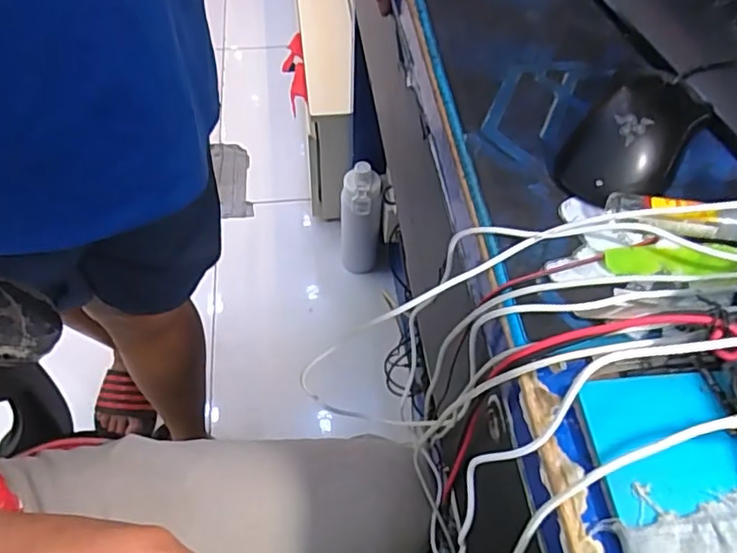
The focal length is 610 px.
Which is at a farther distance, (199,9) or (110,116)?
(199,9)

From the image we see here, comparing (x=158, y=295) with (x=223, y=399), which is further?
(x=223, y=399)

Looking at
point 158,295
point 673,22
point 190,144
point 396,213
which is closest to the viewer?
point 673,22

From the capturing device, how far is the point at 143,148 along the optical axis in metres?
0.527

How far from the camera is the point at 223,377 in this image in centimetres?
119.6

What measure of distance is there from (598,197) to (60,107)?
0.405 m

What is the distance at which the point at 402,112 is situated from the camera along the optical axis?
3.511 feet

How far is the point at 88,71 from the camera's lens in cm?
46.5

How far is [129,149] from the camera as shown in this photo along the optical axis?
51.7 cm

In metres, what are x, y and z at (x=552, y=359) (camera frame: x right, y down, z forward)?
(0.095, 0.043, 0.318)

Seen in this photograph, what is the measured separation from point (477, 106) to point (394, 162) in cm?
71.8

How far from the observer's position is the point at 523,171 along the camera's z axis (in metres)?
0.405

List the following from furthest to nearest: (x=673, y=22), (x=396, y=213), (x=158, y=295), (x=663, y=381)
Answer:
1. (x=396, y=213)
2. (x=158, y=295)
3. (x=673, y=22)
4. (x=663, y=381)

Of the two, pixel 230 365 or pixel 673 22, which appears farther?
pixel 230 365

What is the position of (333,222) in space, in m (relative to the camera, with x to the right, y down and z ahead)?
(-0.083, -0.128, 1.434)

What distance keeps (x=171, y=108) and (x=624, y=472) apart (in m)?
0.457

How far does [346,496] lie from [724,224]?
1.117 feet

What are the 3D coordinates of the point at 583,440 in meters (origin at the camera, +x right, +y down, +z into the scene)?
(0.105, 0.080, 0.302)

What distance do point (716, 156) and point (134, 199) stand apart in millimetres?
459

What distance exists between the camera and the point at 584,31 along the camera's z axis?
492 millimetres

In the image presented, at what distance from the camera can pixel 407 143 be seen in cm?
111.3

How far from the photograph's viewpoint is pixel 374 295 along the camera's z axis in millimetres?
1270

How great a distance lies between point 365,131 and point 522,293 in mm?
857
